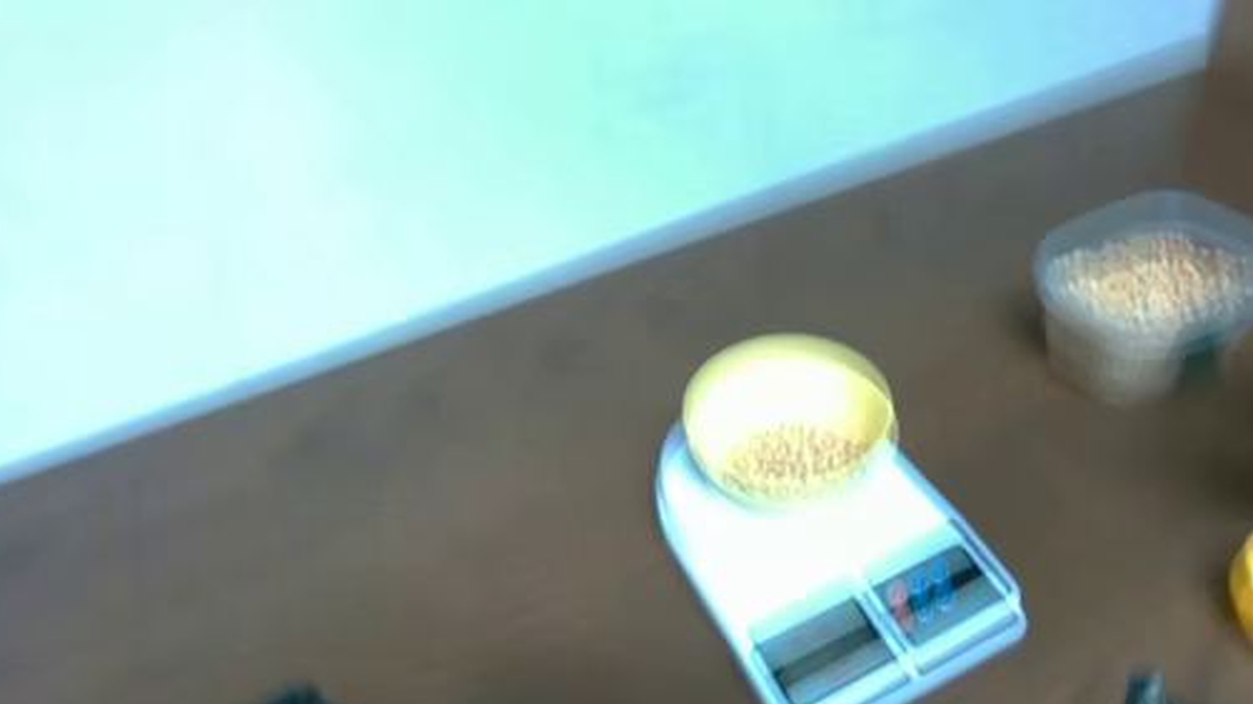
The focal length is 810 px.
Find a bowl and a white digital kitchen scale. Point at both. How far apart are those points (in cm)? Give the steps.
Bowl: at (789, 425), depth ≈ 49.2 cm
White digital kitchen scale: at (857, 587), depth ≈ 45.1 cm
Difference across the image ≈ 9.8 cm
Depth difference = 49.2 − 45.1 = 4.1 cm
Straight-line distance = √(difference across the image² + depth difference²) = √(9.8² + 4.1²) = 10.6 cm
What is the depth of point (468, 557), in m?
0.504
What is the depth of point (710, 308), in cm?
66.5
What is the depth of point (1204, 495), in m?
0.507
